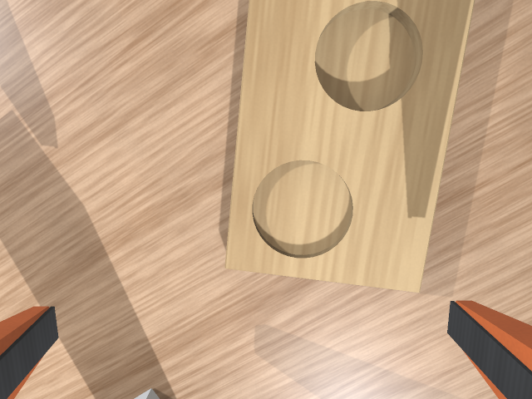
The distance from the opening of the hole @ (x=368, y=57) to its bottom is 0.3 in.
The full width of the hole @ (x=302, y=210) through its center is 1.3 in.
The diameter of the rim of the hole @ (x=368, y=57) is 1.3 in.
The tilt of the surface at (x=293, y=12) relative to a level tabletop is 0 degrees.
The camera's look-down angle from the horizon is 80 degrees.
